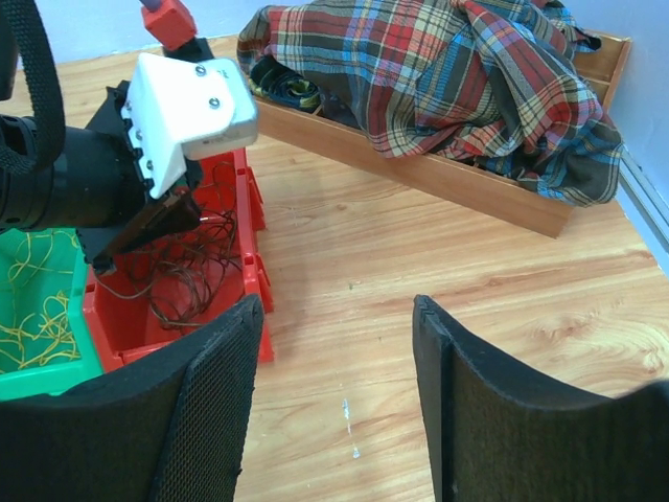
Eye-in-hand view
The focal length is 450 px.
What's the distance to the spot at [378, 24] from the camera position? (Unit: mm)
Maybe 348 mm.
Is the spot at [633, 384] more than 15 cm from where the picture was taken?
yes
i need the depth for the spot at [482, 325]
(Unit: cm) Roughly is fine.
Looks like 36 cm.
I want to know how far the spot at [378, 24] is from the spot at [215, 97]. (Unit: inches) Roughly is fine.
Estimated: 7 in.
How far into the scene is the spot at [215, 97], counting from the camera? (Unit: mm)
Close to 222 mm.
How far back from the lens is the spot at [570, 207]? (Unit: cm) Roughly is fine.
About 36 cm from the camera.
